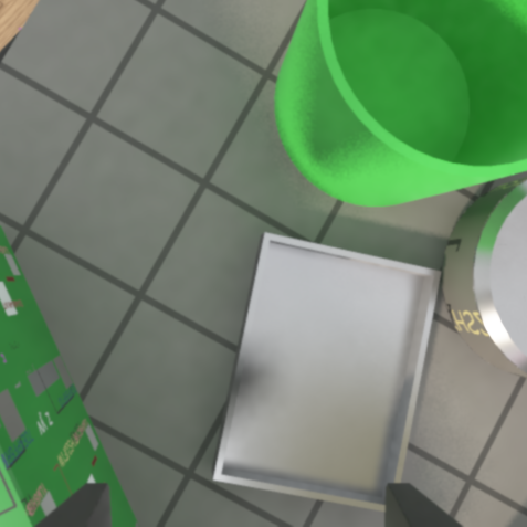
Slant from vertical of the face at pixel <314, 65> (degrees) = 1
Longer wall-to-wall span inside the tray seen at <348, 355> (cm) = 9.4
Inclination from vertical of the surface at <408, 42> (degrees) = 90
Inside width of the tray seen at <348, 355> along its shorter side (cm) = 6.9
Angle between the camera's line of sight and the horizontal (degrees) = 81
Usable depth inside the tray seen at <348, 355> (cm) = 0.9
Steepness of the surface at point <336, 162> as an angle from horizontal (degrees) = 88
